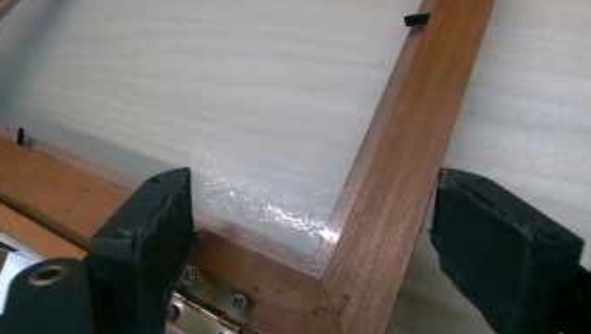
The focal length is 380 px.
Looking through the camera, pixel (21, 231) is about 11.7 cm away.
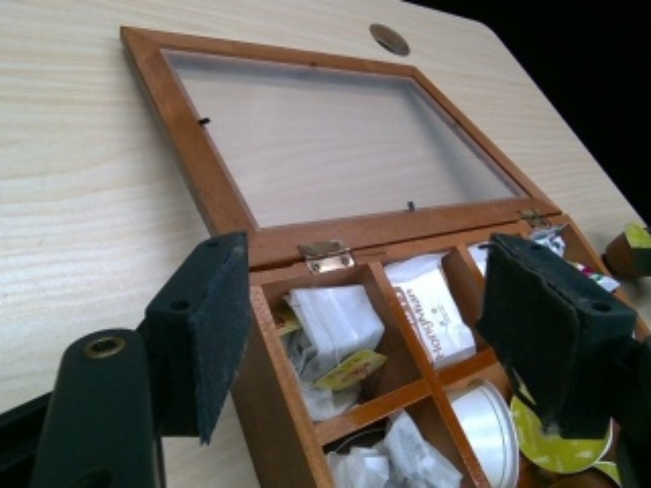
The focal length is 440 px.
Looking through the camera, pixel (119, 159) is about 23.5 cm away.
